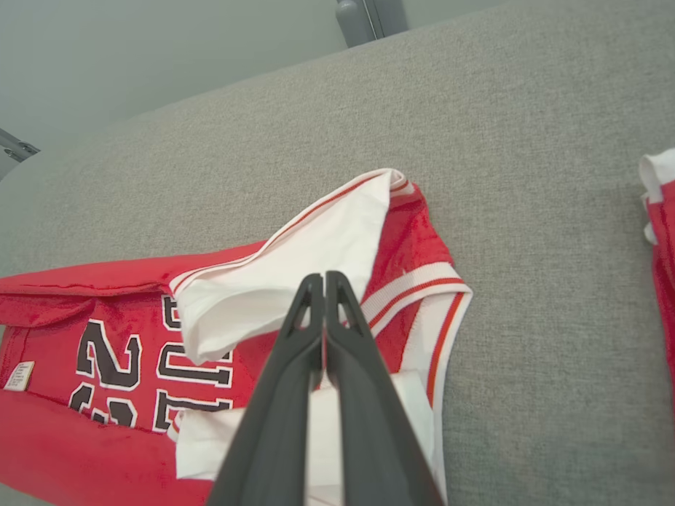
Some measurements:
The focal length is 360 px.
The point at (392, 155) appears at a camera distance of 236 millimeters.
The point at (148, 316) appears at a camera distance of 251 millimeters.
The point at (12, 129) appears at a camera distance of 832 millimeters.
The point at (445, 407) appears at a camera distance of 170 millimeters.
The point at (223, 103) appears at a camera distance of 348 millimeters.
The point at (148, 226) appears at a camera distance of 297 millimeters.
